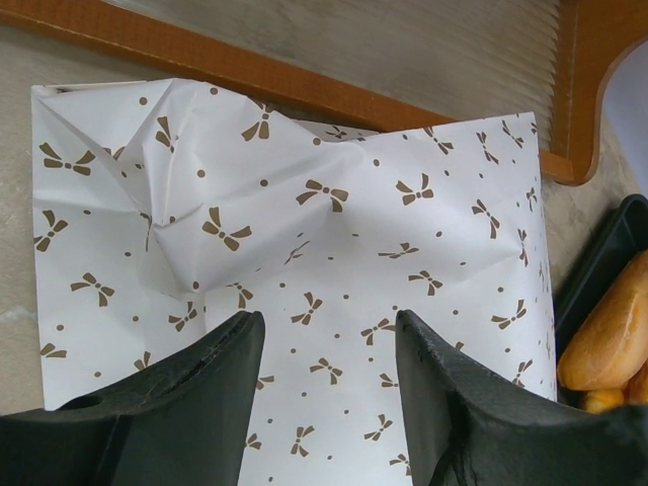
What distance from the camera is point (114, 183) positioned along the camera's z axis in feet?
0.616

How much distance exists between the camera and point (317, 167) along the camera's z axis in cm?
16.0

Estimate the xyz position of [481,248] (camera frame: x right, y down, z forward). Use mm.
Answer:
(68, 2, 185)

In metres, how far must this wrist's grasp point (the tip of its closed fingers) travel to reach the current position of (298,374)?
0.077

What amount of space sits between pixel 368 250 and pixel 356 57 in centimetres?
15.7

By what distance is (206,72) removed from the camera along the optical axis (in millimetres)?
214

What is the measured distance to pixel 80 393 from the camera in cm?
19.9

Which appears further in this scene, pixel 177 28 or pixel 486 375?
pixel 177 28

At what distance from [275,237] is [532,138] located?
0.490 feet

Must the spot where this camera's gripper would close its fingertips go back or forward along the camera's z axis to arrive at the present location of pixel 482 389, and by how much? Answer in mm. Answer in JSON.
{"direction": "back", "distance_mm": 68}

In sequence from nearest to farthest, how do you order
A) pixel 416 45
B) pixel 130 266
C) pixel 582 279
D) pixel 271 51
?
pixel 130 266 → pixel 271 51 → pixel 416 45 → pixel 582 279

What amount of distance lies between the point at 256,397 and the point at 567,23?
414 mm

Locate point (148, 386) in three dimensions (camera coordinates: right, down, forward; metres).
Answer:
(-0.033, 0.027, 0.083)

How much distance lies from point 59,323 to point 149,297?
3.8 cm

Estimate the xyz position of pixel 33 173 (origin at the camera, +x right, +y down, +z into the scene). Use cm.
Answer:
(-11.8, -2.8, 18.4)

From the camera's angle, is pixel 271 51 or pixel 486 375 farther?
pixel 271 51

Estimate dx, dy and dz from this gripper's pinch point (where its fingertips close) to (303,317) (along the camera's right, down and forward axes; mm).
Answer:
(-11, 9, 57)

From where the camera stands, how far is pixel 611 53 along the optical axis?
35.0cm

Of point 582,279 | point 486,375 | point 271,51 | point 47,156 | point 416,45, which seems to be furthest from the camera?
point 582,279

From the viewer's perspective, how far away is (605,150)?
17.35 inches

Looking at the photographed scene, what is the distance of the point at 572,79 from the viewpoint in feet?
1.239

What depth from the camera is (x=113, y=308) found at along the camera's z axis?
0.202 meters

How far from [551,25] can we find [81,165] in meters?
0.404

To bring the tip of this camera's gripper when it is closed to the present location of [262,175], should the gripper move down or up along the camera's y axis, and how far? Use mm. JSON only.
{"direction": "up", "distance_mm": 49}

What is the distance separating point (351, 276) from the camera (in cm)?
19.8

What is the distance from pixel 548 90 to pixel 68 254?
39.4 cm

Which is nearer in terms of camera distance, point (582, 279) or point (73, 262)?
point (73, 262)
